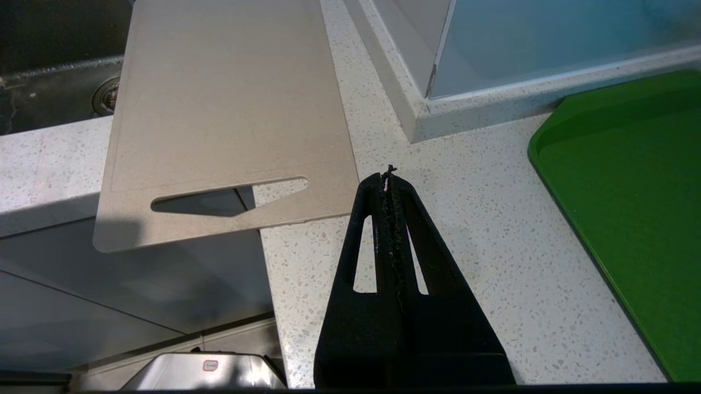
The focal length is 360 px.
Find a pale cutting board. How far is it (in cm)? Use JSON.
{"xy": [227, 114], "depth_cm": 39.3}
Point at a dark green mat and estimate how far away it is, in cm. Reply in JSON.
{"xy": [630, 192], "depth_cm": 35.8}
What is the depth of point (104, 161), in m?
0.363
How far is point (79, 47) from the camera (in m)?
0.688
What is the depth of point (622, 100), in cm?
38.1
